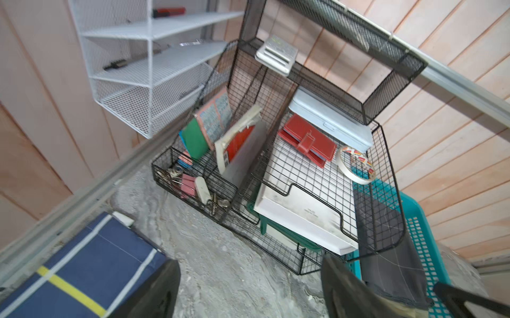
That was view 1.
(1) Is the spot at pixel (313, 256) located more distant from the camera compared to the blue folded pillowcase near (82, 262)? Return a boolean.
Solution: True
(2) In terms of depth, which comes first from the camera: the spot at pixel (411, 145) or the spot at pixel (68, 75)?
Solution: The spot at pixel (68, 75), I think.
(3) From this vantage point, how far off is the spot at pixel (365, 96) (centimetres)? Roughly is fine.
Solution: Approximately 48 cm.
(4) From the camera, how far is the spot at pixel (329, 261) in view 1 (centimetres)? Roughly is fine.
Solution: Somewhere near 9 cm.
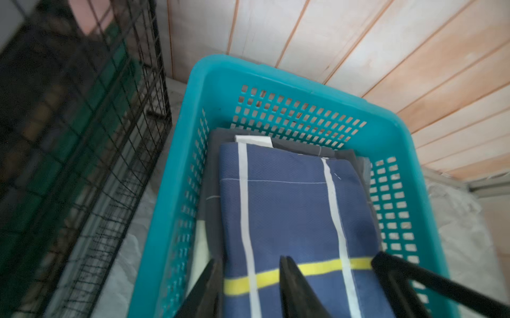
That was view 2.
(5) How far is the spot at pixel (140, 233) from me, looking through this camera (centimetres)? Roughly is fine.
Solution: Maybe 20 cm.
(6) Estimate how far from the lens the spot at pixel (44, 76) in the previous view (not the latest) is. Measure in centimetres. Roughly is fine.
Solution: Its depth is about 26 cm.
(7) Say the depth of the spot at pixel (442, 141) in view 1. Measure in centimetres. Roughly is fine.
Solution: 49 cm.
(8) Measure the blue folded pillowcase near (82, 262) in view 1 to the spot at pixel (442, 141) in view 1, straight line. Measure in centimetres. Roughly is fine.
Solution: roughly 86 cm
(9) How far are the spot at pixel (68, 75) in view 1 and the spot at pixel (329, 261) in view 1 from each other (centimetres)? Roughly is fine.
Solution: It comes to 42 cm.
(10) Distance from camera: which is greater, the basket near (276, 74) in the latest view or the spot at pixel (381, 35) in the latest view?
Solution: Probably the spot at pixel (381, 35) in the latest view.
